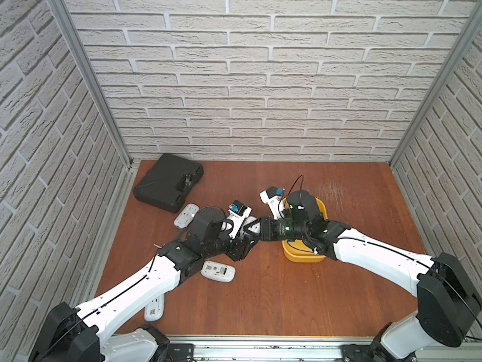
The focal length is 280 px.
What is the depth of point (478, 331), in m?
0.813
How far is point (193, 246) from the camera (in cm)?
61.3
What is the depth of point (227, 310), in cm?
83.8
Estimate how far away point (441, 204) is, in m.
0.964
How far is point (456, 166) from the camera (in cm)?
89.4
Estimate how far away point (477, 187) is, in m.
0.809
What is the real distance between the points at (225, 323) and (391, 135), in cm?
96.9
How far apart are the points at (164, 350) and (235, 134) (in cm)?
80.2
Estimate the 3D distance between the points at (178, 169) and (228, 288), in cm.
52.0
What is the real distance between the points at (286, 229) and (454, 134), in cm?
66.8
